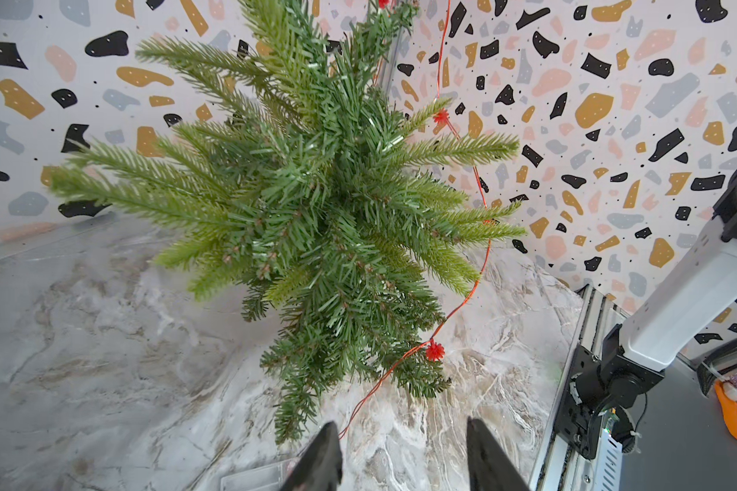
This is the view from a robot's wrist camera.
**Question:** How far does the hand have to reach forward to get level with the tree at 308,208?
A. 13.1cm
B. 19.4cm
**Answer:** A.

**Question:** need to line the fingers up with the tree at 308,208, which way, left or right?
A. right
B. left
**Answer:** B.

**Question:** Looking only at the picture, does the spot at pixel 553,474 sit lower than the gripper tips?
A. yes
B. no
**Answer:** A.

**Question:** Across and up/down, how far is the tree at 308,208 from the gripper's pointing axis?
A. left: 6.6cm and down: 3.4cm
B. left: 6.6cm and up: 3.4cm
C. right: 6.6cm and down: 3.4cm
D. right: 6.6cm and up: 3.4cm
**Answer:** B.

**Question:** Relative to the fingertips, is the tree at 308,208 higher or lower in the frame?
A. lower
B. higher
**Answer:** B.

